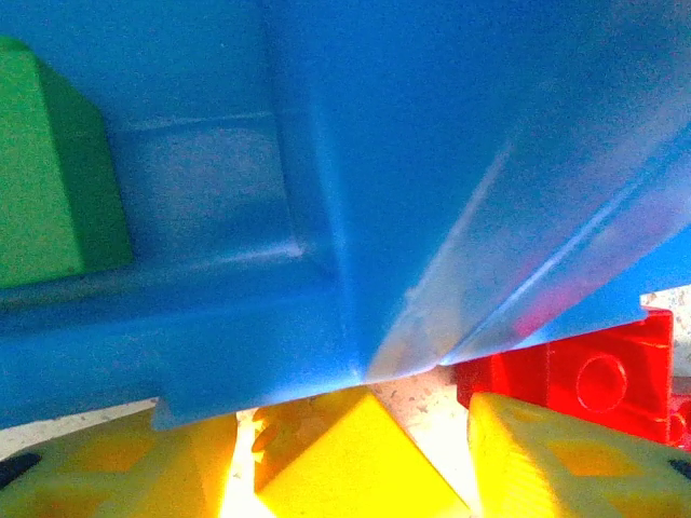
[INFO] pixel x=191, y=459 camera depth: 6.9 centimetres.
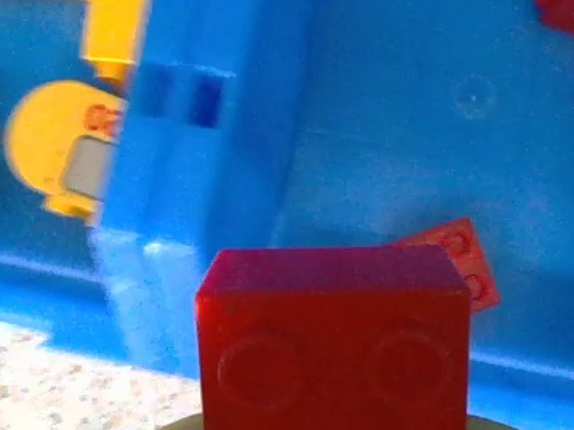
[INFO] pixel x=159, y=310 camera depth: 14.6 centimetres.
